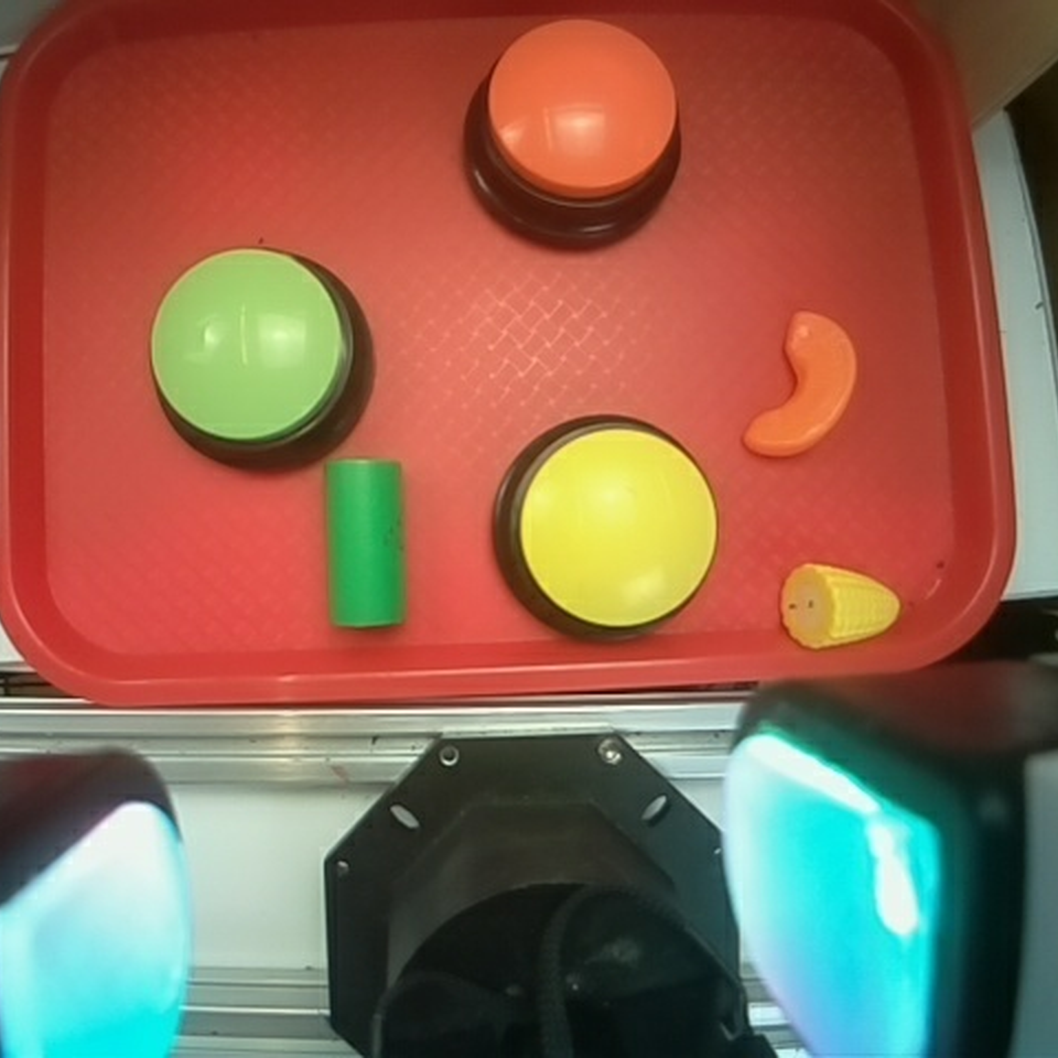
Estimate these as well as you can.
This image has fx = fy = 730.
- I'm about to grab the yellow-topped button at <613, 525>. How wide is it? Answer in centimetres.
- 7.2 centimetres
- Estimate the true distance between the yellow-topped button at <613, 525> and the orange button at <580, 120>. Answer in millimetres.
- 151 millimetres
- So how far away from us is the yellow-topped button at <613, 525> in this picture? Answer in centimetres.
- 26.0 centimetres
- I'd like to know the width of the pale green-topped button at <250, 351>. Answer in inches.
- 2.9 inches
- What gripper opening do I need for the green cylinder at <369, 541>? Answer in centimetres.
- 2.7 centimetres
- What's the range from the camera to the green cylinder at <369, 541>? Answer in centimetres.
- 27.3 centimetres
